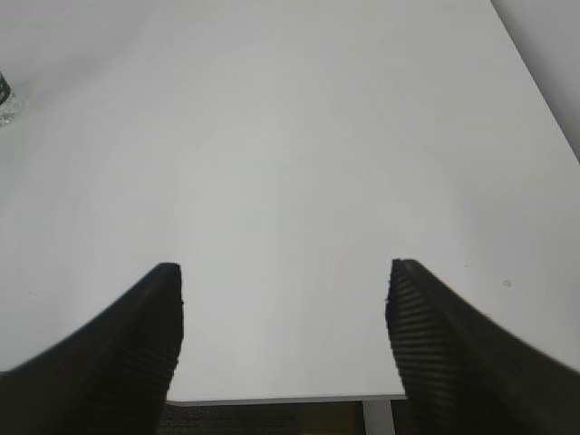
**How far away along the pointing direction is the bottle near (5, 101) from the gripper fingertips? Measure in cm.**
35.3 cm

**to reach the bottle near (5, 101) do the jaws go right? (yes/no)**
no

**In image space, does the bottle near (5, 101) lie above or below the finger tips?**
above

